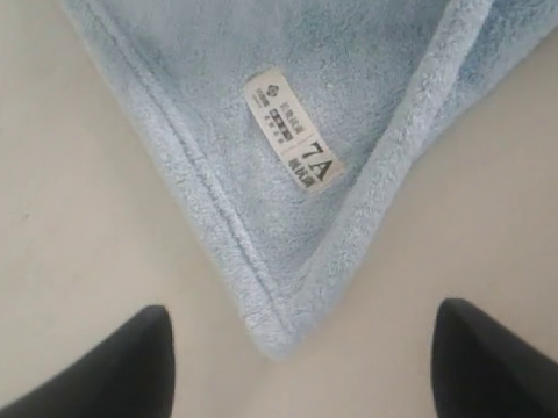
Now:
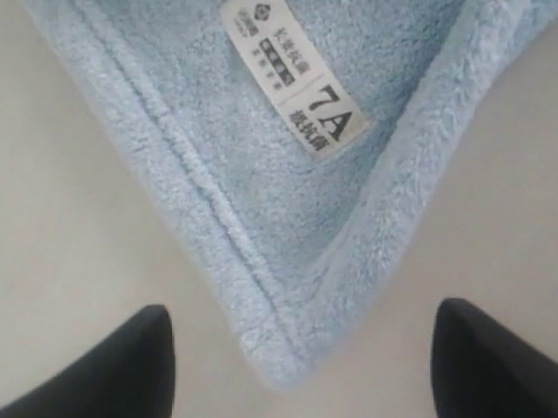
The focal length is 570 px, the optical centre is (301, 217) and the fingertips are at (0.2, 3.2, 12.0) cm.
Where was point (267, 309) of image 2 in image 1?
[265, 300]
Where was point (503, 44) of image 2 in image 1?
[430, 119]
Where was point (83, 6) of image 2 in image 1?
[147, 82]
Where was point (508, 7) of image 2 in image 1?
[431, 96]
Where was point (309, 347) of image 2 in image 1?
[295, 324]
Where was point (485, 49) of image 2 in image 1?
[416, 122]
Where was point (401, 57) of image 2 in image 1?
[367, 125]
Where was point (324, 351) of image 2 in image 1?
[305, 326]
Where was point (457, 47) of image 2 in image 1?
[399, 120]
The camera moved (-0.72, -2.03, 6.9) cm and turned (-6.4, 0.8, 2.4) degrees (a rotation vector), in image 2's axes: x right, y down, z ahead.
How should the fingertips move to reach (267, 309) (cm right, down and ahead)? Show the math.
In image 1: (265, 300)
Lens distortion: small
Without the rotation = (265, 300) rotated by (6.4, -0.8, -2.4) degrees = (260, 237)
Disparity in y = 237 − 309 = -72 px
Pixels from centre = 237 − 217 = 20 px
Depth = (focal length × move down − pixels from centre × move ahead) / disparity = (570 × (-2.03) − 20 × 6.9) / (-72) = (-1157.1 − 138) / (-72) = -1295.1 / (-72) = 18.0 cm
Right of the camera = (x − centre x) × depth / focal length = (267 − 301) × 18.0 / 570 = -1.1 cm
Down from the camera = (y − centre y) × depth / focal length = (309 − 217) × 18.0 / 570 = 2.9 cm
From the fingertips = (right, down, depth) − fingertips = (-1.1, 2.9, 18.0) − (0.2, 3.2, 12.0) = (-1.3, -0.3, 6.0) cm
Would the fingertips close on that exact spot? no
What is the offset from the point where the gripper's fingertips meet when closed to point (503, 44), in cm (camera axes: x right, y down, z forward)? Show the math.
In image 1: (430, 119)
Lens distortion: small
Without the rotation = (430, 119) rotated by (6.4, -0.8, -2.4) degrees = (419, 47)
Disparity in x = 419 − 503 = -84 px
Pixels from centre = 419 − 301 = 118 px
Depth = (focal length × move right − pixels from centre × move ahead) / disparity = (570 × (-0.72) − 118 × 6.9) / (-84) = (-410.4 − 814.2) / (-84) = -1224.6 / (-84) = 14.6 cm
Right of the camera = (x − centre x) × depth / focal length = (503 − 301) × 14.6 / 570 = 5.2 cm
Down from the camera = (y − centre y) × depth / focal length = (44 − 217) × 14.6 / 570 = -4.4 cm
From the fingertips = (right, down, depth) − fingertips = (5.2, -4.4, 14.6) − (0.2, 3.2, 12.0) = (5.0, -7.6, 2.6) cm
Would the fingertips close on that exact spot? no
